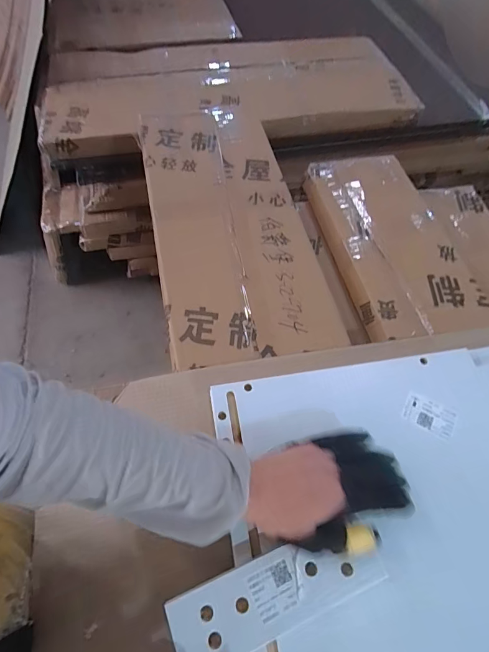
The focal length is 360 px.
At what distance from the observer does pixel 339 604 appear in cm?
33.5

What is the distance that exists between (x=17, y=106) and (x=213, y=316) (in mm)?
1797

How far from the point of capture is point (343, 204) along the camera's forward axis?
2.124ft

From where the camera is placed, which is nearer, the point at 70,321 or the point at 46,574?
the point at 46,574

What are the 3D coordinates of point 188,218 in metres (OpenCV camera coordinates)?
(-0.096, -0.184, 0.614)

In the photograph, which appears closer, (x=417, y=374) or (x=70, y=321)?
(x=417, y=374)

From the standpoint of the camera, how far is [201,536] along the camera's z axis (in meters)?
0.327

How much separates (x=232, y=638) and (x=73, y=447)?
0.216 meters

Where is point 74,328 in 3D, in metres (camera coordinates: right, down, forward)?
(-0.677, 0.006, 1.423)

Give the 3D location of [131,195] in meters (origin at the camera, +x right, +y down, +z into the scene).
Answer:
(-0.343, -0.395, 1.078)

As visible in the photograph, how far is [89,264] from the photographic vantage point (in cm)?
145.2

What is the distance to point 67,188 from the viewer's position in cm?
125.3

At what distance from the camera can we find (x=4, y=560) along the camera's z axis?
1.233ft

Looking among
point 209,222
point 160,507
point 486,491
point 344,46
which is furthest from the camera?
point 344,46

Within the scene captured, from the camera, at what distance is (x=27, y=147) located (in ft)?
4.015

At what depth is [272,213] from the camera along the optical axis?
634 mm

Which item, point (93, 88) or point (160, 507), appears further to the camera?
point (93, 88)

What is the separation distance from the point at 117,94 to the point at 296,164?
1.915 feet

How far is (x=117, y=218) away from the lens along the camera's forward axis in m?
1.155

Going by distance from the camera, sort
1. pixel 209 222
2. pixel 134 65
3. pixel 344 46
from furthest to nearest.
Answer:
1. pixel 344 46
2. pixel 134 65
3. pixel 209 222

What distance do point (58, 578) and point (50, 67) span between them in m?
1.324

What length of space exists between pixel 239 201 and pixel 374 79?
93.6cm

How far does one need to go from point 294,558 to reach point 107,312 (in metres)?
1.270
